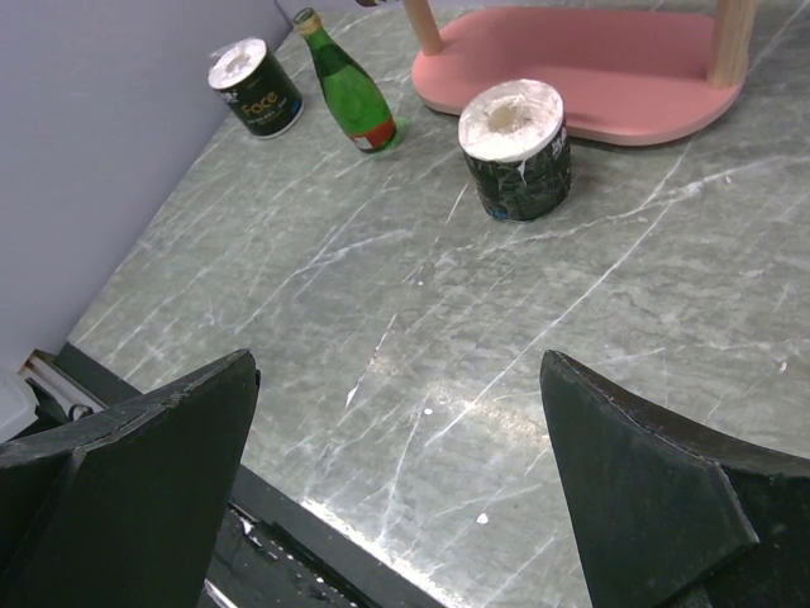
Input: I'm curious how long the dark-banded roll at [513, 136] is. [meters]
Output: 0.136 metres
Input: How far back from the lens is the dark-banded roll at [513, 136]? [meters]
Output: 0.450 metres
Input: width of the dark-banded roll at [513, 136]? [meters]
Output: 0.097 metres
